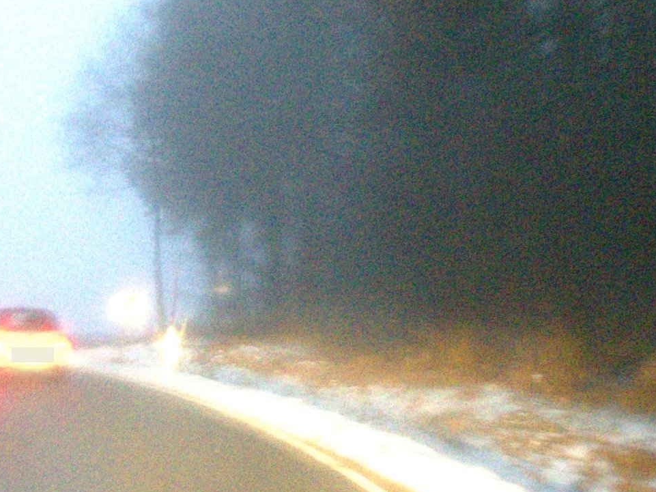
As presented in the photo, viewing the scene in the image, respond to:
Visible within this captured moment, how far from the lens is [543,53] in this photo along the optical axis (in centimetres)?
2056

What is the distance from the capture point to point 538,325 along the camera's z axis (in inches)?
763

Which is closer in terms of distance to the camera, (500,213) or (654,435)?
(654,435)

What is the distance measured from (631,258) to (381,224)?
8.27 metres

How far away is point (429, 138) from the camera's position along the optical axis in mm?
21130

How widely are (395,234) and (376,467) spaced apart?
1335 cm

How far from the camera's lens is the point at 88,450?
11.3 m

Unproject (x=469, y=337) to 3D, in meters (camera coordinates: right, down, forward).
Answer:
(2.56, 1.58, 20.05)

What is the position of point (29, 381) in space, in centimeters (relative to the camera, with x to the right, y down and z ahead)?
(-549, 237, 1995)

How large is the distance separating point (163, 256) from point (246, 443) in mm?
13858

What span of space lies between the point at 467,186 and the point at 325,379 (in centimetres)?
443

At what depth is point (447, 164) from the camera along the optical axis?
68.4 ft

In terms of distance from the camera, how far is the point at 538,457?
1240cm

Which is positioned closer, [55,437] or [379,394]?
[55,437]

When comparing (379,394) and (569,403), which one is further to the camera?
(379,394)

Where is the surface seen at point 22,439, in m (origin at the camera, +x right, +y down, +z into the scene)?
(-3.50, 2.11, 12.35)

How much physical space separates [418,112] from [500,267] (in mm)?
4471

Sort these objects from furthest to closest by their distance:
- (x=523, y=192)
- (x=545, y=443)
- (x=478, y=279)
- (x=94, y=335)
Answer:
(x=94, y=335) → (x=478, y=279) → (x=523, y=192) → (x=545, y=443)

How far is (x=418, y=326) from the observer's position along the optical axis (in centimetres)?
2251

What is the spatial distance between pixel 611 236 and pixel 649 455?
5.66m

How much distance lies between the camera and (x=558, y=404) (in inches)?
605

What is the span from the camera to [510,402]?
16203 mm

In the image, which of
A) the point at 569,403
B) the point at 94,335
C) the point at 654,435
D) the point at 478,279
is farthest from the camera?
the point at 94,335
